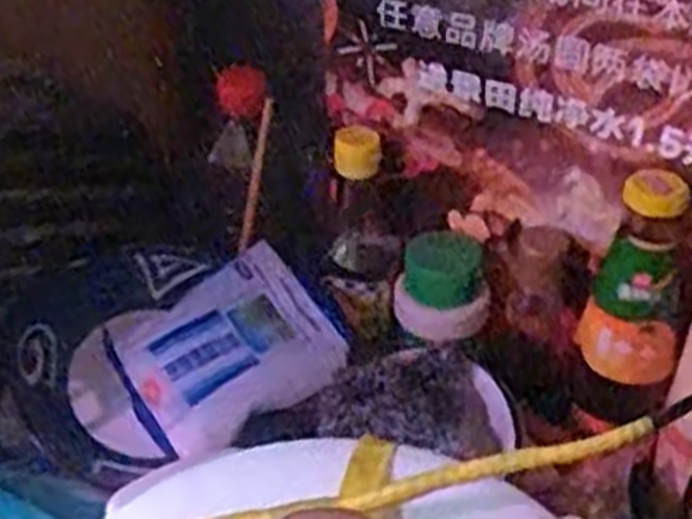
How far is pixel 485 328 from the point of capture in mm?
753

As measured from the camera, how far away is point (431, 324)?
77.5cm

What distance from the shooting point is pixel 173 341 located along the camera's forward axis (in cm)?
71.7

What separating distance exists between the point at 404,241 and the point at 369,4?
17.4 centimetres

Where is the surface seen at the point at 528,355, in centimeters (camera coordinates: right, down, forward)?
(12.8, 6.7, 76.9)

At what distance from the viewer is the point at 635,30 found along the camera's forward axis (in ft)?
2.050

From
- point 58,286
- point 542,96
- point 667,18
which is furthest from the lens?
point 58,286

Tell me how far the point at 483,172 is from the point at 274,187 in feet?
0.475

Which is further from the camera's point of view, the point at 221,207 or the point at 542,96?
the point at 221,207

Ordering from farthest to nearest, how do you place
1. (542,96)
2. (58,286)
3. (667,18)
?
(58,286) > (542,96) > (667,18)

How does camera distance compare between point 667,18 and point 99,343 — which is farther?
point 99,343

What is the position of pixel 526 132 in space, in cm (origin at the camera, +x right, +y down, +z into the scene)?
(11.8, -8.3, 70.9)

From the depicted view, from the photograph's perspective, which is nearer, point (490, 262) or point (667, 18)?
point (667, 18)

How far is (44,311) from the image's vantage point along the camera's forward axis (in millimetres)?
751

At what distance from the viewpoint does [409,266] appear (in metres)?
0.778

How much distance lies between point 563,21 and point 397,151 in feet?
0.538

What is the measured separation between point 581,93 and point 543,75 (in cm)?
2.6

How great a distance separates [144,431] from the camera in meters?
0.715

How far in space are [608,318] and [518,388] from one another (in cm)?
12.0

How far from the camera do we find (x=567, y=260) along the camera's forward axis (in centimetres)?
72.8

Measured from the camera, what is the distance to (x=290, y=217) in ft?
2.537

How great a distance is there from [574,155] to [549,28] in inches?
3.53

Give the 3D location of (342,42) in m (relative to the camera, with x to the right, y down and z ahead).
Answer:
(-0.002, -0.143, 0.717)
